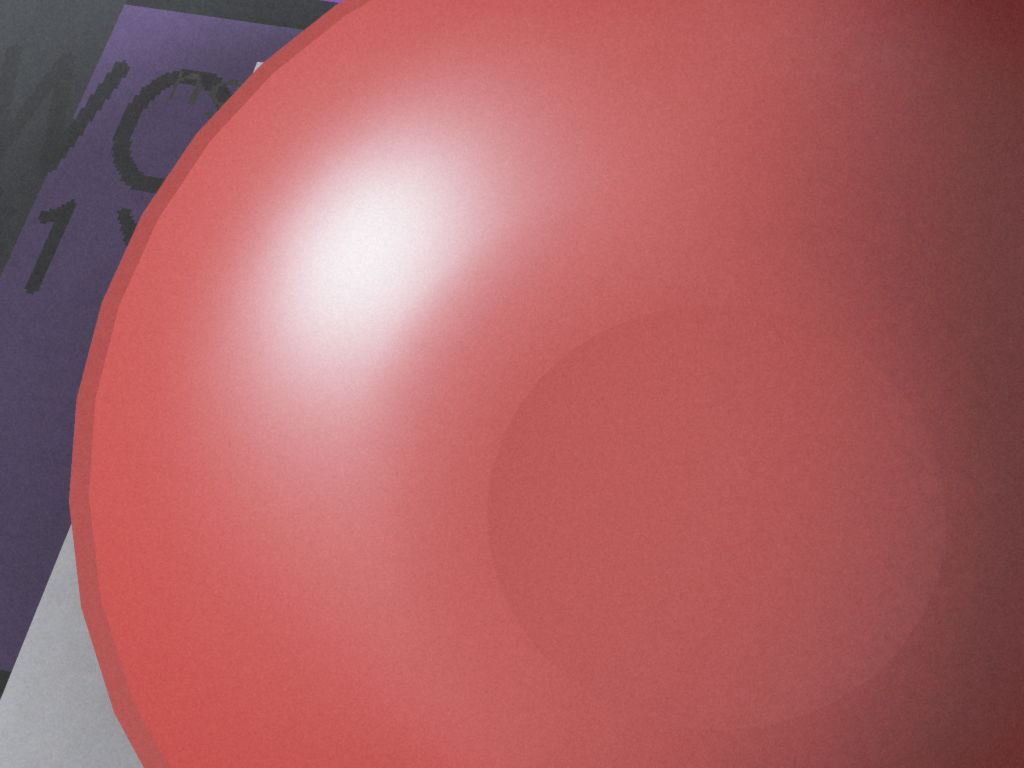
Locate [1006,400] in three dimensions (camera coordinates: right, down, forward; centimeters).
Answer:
(8.5, 0.3, 26.6)

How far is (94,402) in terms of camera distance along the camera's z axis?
0.234m

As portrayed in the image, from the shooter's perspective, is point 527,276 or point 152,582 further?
point 527,276

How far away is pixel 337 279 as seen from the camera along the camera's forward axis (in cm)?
27.5

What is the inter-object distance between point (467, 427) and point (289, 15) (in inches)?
4.30

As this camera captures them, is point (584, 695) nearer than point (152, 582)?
No

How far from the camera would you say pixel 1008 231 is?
0.269m

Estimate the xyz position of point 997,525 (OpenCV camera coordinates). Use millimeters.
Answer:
(81, 24, 257)

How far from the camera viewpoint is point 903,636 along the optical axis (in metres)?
0.252

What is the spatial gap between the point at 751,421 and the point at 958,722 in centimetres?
6.2

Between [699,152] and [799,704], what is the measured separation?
4.05 inches

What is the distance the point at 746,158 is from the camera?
0.285 m

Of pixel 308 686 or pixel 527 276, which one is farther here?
pixel 527 276

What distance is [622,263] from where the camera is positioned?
287 millimetres

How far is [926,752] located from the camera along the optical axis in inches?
9.50

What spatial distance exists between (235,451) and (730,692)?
0.091m

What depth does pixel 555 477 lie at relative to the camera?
27.1 centimetres

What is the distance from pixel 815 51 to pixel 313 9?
0.112 metres

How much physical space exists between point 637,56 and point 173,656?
13.6 centimetres

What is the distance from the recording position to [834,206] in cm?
28.2

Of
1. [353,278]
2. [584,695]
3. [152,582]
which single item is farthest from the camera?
[353,278]

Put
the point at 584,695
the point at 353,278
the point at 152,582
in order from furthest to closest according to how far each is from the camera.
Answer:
the point at 353,278 > the point at 584,695 > the point at 152,582

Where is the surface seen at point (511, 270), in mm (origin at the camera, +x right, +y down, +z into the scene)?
(0, -21, 286)
